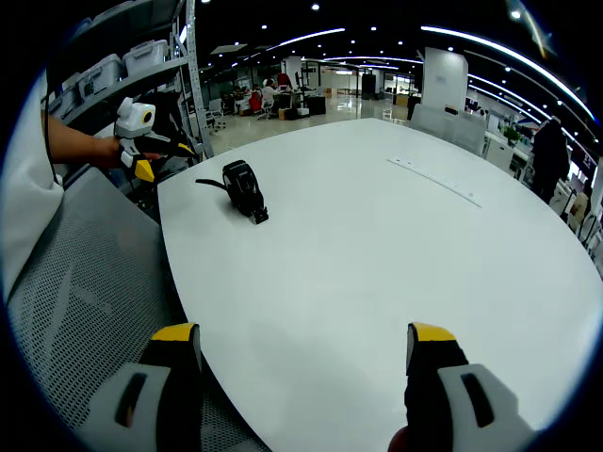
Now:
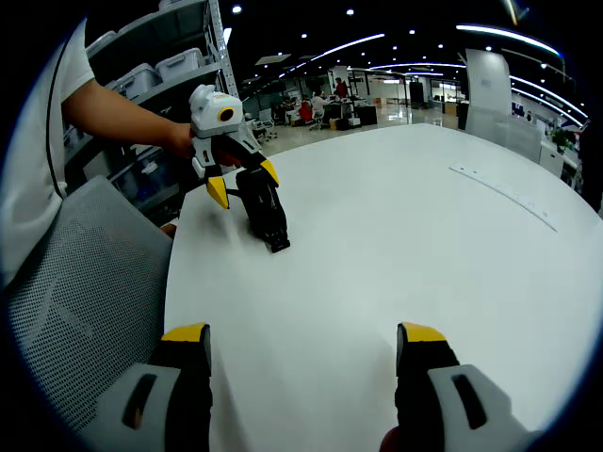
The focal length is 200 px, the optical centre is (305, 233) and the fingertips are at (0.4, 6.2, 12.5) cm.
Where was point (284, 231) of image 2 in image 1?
[264, 209]
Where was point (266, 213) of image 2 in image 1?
[247, 197]
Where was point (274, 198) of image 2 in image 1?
[255, 185]
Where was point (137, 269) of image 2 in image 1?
[140, 253]
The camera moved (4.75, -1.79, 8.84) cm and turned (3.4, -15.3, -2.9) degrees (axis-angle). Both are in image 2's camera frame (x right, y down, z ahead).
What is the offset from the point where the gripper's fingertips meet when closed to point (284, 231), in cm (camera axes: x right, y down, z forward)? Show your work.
Same point in image 1: (264, 209)
Lens distortion: small
With the camera's turn undone = (264, 209) rotated by (-3.4, 15.3, 2.9) degrees = (319, 221)
Parallax in x = 319 − 284 = 35 px
Pixels from centre = 319 − 305 = 14 px
Depth = (focal length × move right − pixels from centre × move ahead) / parallax = (200 × 4.75 − 14 × 8.84) / 35 = (950 − 123.76) / 35 = 826.24 / 35 = 23.6 cm
Right of the camera = (x − centre x) × depth / focal length = (284 − 305) × 23.6 / 200 = -2.5 cm
Down from the camera = (y − centre y) × depth / focal length = (231 − 233) × 23.6 / 200 = -0.2 cm
Offset = (right, down, depth) − fingertips = (-2.5, -0.2, 23.6) − (0.4, 6.2, 12.5) = (-2.9, -6.4, 11.1) cm
Between the fingers? no
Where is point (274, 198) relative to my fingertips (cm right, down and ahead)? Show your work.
Same point in image 1: (255, 185)
Lens distortion: small
With the camera's turn undone = (255, 185) rotated by (-3.4, 15.3, 2.9) degrees = (312, 198)
Parallax in x = 312 − 274 = 38 px
Pixels from centre = 312 − 305 = 7 px
Depth = (focal length × move right − pixels from centre × move ahead) / parallax = (200 × 4.75 − 7 × 8.84) / 38 = (950 − 61.88) / 38 = 888.12 / 38 = 23.4 cm
Right of the camera = (x − centre x) × depth / focal length = (274 − 305) × 23.4 / 200 = -3.6 cm
Down from the camera = (y − centre y) × depth / focal length = (198 − 233) × 23.4 / 200 = -4.1 cm
Offset = (right, down, depth) − fingertips = (-3.6, -4.1, 23.4) − (0.4, 6.2, 12.5) = (-4.0, -10.3, 10.9) cm
Between the fingers? no
